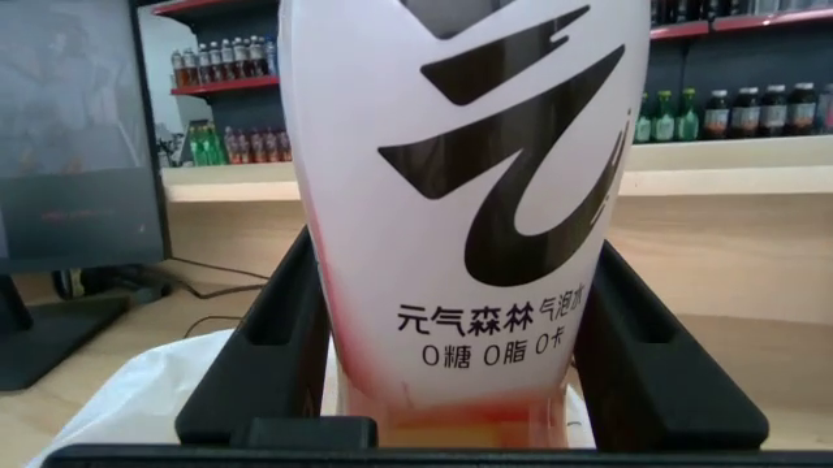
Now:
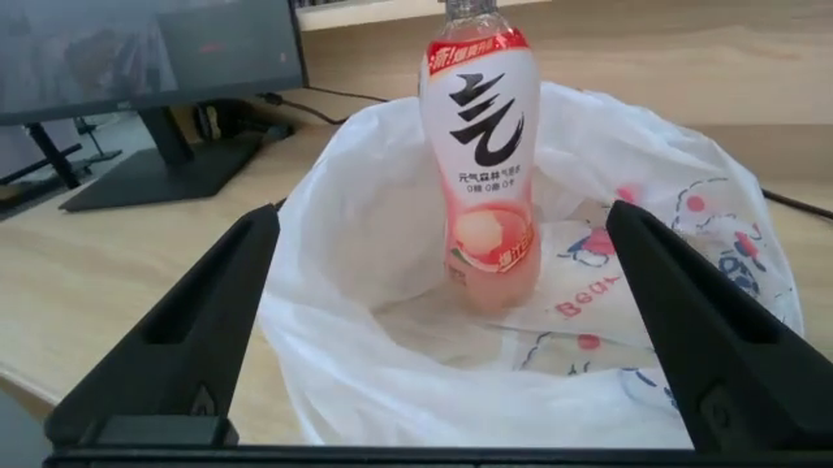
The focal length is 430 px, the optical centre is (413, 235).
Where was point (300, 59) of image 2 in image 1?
[162, 230]
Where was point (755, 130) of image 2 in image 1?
hidden
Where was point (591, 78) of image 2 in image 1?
hidden
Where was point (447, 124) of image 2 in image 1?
hidden
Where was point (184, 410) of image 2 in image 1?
on the gripper
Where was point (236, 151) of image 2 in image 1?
[86, 320]
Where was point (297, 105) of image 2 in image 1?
[177, 263]
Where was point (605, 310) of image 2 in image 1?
out of view
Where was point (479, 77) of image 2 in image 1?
hidden
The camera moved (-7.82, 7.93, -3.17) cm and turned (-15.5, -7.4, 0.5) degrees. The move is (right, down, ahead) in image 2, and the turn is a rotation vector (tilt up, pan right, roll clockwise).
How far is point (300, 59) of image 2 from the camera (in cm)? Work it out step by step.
Same point in image 1: (162, 230)
Lens distortion: small
Without the rotation = (162, 230) rotated by (15.5, 7.4, -0.5) degrees = (223, 116)
Parallax in x = 223 − 300 = -77 px
Pixels from centre = 223 − 413 = -190 px
Depth = (focal length × move right − pixels from centre × move ahead) / parallax = (430 × (-7.82) − (-190) × (-3.17)) / (-77) = (-3362.6 − 602.3) / (-77) = -3964.9 / (-77) = 51.5 cm
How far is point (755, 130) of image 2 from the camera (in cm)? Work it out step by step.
Same point in image 1: hidden, so can't triangulate
Depth by eye ≈ 45.2 cm
